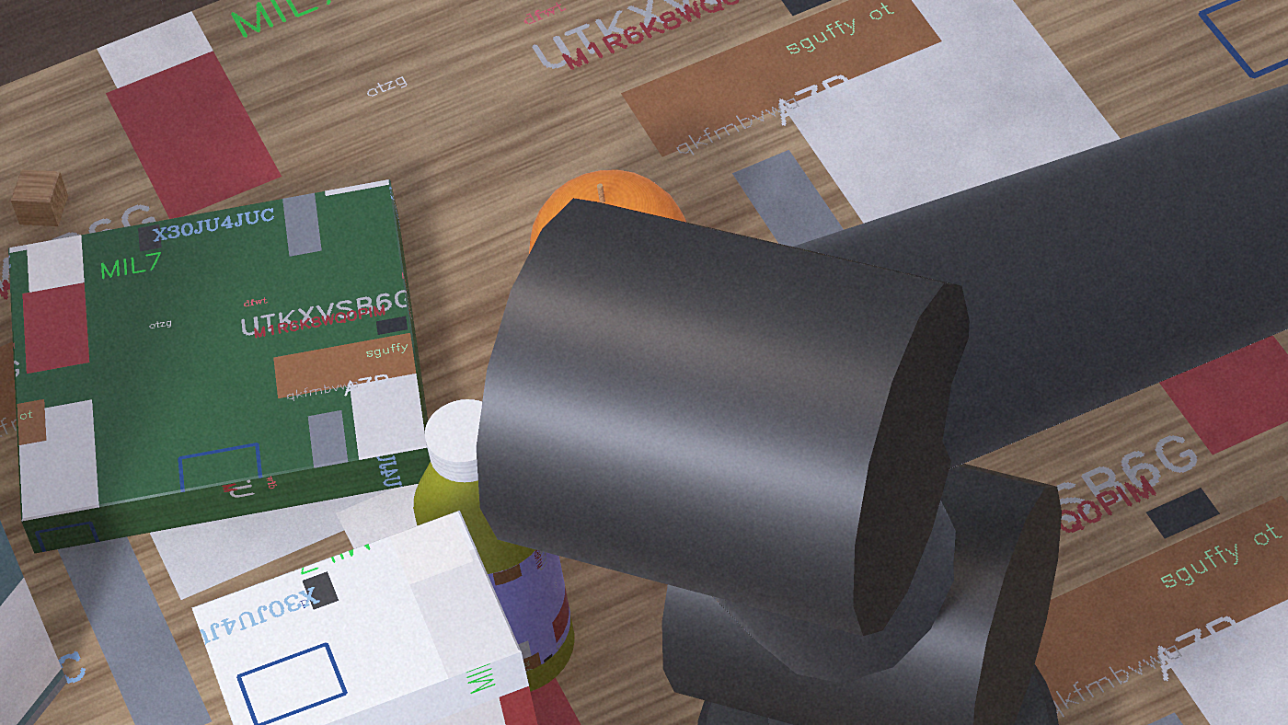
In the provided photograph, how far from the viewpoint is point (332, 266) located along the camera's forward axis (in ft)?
5.029

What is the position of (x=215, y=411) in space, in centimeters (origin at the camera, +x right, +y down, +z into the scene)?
(-18.5, 2.1, 148.8)

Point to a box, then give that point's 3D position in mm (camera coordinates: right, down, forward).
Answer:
(214, 366), at (-187, 2, 1504)

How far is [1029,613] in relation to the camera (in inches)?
49.74

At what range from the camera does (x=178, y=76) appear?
165.1 cm

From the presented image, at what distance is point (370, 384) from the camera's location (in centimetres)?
148.9

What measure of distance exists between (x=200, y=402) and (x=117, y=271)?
0.292 ft

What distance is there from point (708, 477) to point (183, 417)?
0.546 metres

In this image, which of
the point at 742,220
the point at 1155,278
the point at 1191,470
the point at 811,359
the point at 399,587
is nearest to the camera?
the point at 811,359

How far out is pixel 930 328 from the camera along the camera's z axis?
1.003m

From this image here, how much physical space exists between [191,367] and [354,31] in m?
0.230

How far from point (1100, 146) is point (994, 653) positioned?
0.184 meters

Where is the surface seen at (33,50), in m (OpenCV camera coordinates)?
(-0.484, -0.248, 2.732)

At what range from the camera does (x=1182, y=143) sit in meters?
1.171

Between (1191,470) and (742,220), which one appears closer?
(1191,470)

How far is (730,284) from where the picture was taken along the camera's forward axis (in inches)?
39.38

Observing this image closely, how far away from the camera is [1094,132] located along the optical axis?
157.2 centimetres

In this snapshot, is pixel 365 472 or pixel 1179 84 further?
pixel 1179 84
